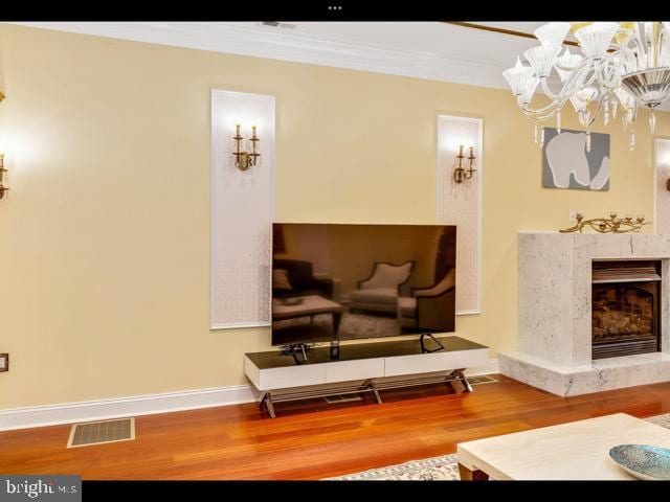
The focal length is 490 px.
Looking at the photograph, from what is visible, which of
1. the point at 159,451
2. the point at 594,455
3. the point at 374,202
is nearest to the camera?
the point at 594,455

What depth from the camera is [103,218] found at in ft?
10.7

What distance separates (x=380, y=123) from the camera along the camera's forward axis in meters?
3.97

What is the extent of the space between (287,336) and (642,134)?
4.32 metres

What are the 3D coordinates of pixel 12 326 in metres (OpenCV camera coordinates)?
(-2.01, 0.47, 3.08)

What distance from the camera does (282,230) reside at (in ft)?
11.4

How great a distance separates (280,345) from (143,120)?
181cm

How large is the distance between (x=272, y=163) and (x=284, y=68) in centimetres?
72

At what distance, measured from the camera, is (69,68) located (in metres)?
3.16

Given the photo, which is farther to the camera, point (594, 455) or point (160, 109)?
point (160, 109)

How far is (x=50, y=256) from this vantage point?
3148 mm

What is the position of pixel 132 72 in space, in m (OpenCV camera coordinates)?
(-1.35, -1.19, 3.29)

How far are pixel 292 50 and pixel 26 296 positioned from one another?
2.47 m

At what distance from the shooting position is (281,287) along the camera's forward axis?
349 centimetres

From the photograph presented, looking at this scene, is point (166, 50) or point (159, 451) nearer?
point (159, 451)

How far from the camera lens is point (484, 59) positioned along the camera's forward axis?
414cm

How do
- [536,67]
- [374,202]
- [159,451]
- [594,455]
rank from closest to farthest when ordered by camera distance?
[594,455], [536,67], [159,451], [374,202]

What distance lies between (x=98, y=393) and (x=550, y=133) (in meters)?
4.35

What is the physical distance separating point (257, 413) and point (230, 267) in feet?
3.42

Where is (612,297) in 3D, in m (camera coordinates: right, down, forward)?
(2.48, 0.42, 4.41)

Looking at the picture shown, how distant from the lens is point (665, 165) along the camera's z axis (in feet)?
17.3

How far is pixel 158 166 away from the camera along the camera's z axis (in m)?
3.38
